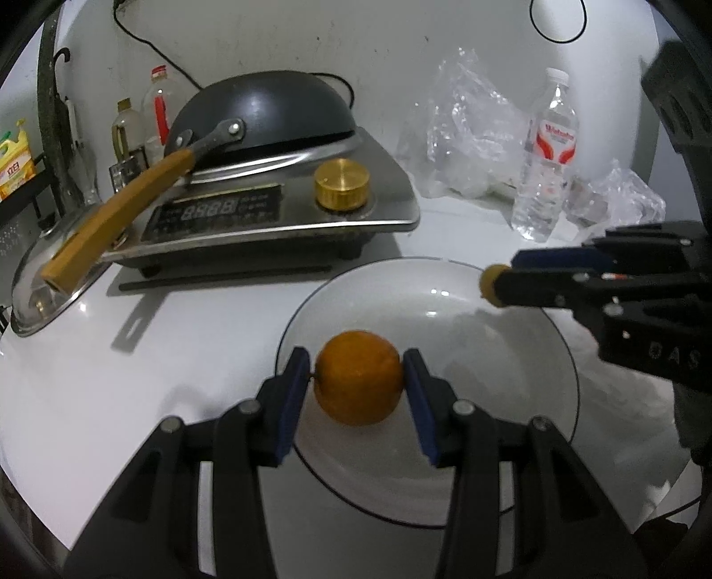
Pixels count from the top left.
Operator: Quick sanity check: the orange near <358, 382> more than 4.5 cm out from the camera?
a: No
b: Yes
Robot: b: Yes
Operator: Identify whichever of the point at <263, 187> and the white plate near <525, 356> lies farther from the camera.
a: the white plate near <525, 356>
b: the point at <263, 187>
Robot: b: the point at <263, 187>
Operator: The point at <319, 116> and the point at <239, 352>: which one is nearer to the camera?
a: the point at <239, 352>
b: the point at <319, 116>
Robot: a: the point at <239, 352>
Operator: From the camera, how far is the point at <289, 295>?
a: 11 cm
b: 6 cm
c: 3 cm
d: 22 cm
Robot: d: 22 cm
